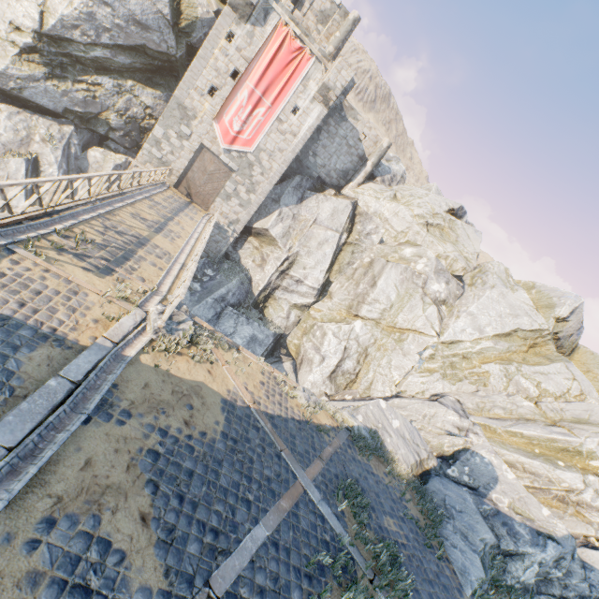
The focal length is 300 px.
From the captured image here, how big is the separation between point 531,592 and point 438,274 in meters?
17.7

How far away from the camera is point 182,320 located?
8766 millimetres

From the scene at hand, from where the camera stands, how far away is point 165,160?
2227 cm

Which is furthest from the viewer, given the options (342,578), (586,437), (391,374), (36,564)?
(391,374)

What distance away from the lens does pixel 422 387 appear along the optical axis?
18.6 meters

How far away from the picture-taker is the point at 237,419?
7.44 meters

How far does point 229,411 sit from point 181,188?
21.0 metres

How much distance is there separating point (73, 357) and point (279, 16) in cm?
2466

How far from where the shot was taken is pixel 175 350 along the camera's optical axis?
7766mm

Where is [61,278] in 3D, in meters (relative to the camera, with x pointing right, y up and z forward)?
(-5.77, 0.51, 7.25)

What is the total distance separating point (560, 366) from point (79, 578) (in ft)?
80.1

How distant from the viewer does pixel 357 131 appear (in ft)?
87.0

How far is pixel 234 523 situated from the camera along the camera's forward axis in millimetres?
5281

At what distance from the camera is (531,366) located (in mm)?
18906

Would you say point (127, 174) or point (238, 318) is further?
point (238, 318)

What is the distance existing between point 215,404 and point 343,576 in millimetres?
4352

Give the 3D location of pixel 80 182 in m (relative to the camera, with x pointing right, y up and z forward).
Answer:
(-7.07, 3.78, 9.65)

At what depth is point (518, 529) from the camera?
10578 millimetres

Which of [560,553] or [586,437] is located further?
[586,437]

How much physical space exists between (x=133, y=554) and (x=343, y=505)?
4.96m

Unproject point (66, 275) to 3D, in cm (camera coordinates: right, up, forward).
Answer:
(-571, 59, 736)

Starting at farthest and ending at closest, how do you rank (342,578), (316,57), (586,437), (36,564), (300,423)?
(316,57)
(586,437)
(300,423)
(342,578)
(36,564)
